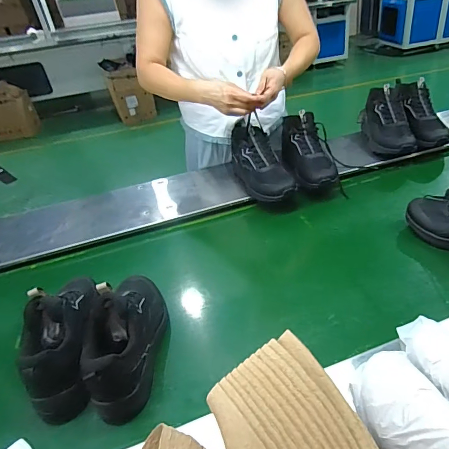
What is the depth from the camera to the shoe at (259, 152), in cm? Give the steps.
Edge pixels: (236, 122), (283, 201)
Actual size across the line of sight ≈ 25.5 cm
Apparent size = √((283 − 236)² + (201 − 122)²) = 92 px
Focal length ≈ 380 px
Depth = focal length × actual size ÷ apparent size = 380 × 25.5 ÷ 92 = 105.3 cm
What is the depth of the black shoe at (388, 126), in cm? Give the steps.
Edge pixels: (370, 88), (398, 157)
Actual size across the line of sight ≈ 23.2 cm
Apparent size = √((398 − 370)² + (157 − 88)²) = 74 px
Depth = focal length × actual size ÷ apparent size = 380 × 23.2 ÷ 74 = 119.1 cm
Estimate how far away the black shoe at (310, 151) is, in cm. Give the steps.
Edge pixels: (287, 115), (321, 192)
Actual size across the line of sight ≈ 23.5 cm
Apparent size = √((321 − 287)² + (192 − 115)²) = 84 px
Depth = focal length × actual size ÷ apparent size = 380 × 23.5 ÷ 84 = 106.3 cm
